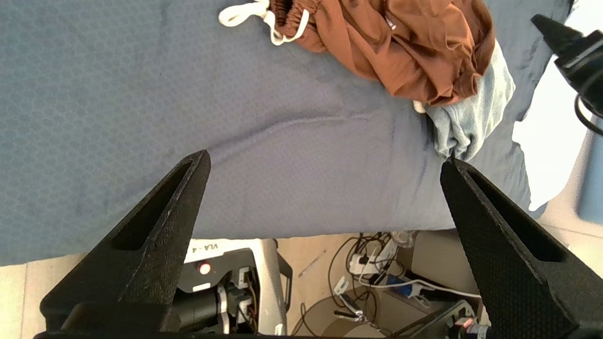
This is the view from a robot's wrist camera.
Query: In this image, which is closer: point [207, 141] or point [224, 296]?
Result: Between point [224, 296] and point [207, 141], the nearer to the camera turns out to be point [207, 141].
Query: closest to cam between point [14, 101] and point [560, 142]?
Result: From the camera's viewpoint, the closer of point [14, 101] and point [560, 142] is point [14, 101].
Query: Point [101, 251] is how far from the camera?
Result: In this image, the depth of point [101, 251] is roughly 71 mm.
